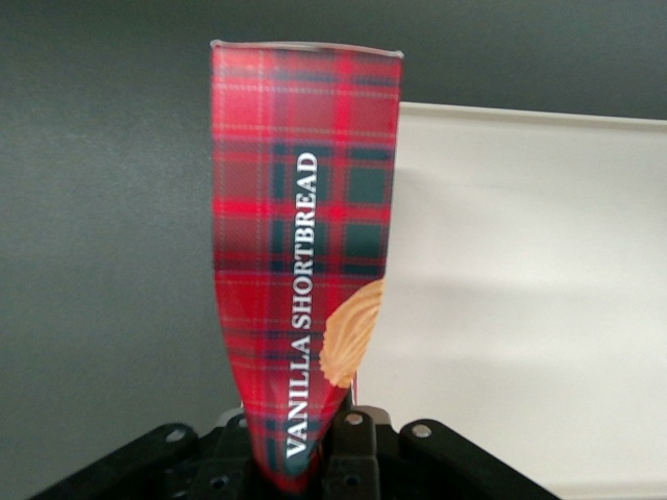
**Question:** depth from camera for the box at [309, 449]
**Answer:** The camera is 98 millimetres from the box at [309, 449].

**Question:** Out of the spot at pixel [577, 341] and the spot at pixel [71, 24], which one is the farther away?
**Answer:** It's the spot at pixel [577, 341].

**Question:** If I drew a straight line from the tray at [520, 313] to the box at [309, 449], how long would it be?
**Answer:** It comes to 229 millimetres.

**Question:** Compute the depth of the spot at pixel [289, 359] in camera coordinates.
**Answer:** Approximately 94 millimetres.

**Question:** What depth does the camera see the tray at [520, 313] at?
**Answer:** Estimated at 282 millimetres.

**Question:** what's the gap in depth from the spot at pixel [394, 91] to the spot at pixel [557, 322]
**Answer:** 199 millimetres more distance.

